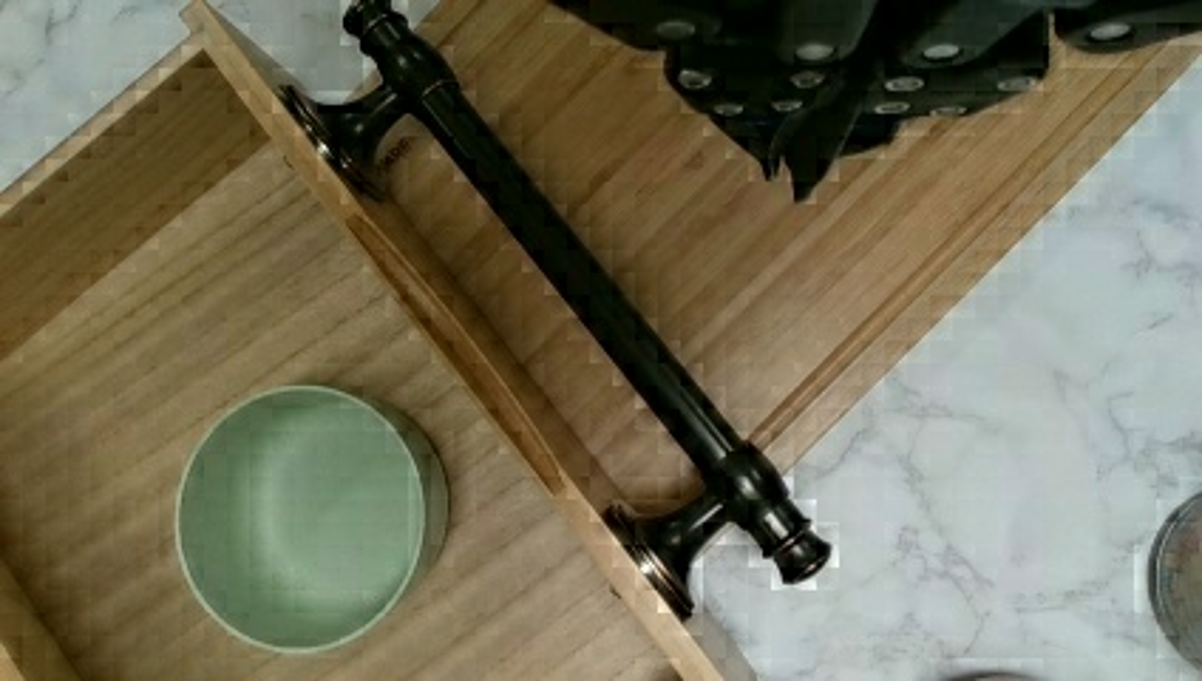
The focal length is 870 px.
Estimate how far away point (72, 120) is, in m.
0.48
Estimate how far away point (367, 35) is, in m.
0.39
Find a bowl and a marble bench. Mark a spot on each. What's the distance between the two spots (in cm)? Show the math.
Bowl: pixel (304, 517), depth: about 42.4 cm
Marble bench: pixel (1021, 469), depth: about 42.9 cm
Gap across the image: about 34.9 cm
Depth gap = 42.9 - 42.4 = 0.5 cm
Distance = sqrt(gap across the image^2 + depth gap^2) = sqrt(34.9^2 + 0.5^2) = 34.9 cm
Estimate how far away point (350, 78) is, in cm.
46.7
